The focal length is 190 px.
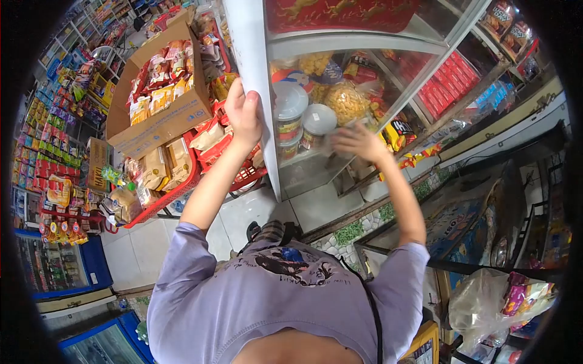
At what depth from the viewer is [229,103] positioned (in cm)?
21.0

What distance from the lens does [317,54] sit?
1.142 ft

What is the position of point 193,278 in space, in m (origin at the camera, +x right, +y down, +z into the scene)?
(-0.133, 0.123, 0.196)

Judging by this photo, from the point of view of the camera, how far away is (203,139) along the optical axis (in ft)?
1.84

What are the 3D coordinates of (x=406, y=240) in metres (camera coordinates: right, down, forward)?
(0.217, 0.107, 0.300)

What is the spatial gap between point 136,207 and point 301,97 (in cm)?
70.9

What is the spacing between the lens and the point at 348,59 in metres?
0.56

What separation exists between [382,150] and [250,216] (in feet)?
3.45

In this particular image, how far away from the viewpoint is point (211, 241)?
1115mm

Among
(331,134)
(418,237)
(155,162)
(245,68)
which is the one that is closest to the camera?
(245,68)

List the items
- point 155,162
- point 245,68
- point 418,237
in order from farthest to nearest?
1. point 155,162
2. point 418,237
3. point 245,68

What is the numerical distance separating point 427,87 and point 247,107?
17.53 inches

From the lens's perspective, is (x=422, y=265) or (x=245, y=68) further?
(x=422, y=265)

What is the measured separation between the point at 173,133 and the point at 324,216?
103.7 centimetres

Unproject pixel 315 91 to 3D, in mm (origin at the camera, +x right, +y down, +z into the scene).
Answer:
(60, -269, 483)

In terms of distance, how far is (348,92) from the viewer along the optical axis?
413mm

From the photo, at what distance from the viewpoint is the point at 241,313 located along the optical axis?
15.5 centimetres

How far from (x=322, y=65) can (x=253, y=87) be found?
0.29 meters

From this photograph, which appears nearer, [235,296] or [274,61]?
[235,296]

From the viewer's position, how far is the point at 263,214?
48.93 inches

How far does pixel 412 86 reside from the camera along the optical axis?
32.2 centimetres

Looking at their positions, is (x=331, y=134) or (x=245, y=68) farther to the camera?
(x=331, y=134)

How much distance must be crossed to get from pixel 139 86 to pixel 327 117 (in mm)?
712
